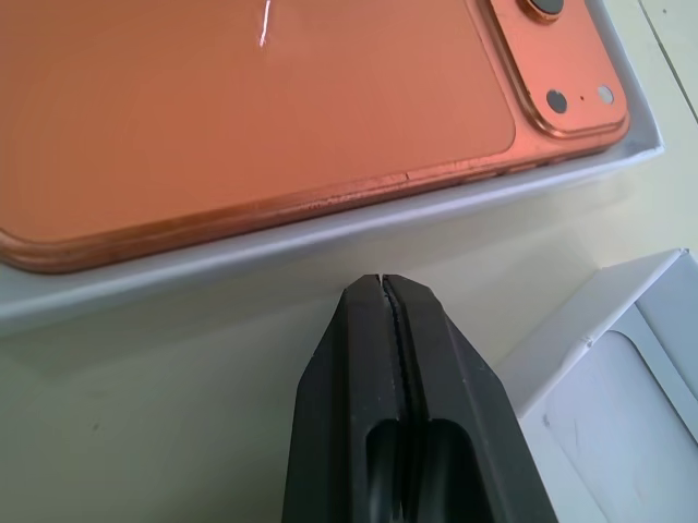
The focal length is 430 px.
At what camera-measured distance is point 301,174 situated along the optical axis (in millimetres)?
83

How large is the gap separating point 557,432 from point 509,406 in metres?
0.07

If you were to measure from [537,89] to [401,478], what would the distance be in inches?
4.03

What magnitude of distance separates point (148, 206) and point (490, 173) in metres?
0.08

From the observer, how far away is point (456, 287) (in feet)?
0.37

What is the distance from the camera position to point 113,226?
70mm

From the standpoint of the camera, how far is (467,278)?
4.51 inches

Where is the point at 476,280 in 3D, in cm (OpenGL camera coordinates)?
(3.6, -0.5, -11.6)

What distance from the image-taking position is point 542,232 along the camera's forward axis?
0.429 feet

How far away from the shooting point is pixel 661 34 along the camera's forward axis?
0.613 feet

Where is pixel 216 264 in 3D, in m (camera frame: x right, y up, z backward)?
(-0.023, -0.001, -0.078)

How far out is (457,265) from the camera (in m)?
0.11

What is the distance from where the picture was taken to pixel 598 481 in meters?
0.11

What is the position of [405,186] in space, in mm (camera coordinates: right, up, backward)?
(13, 16, -90)

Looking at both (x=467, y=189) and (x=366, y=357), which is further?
(x=467, y=189)

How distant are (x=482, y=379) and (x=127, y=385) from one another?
0.07 metres

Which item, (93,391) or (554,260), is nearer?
(93,391)

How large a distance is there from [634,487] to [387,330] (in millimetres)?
100

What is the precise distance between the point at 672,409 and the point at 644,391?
0.01m

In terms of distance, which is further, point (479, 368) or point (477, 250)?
point (477, 250)

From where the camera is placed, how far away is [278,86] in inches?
3.42
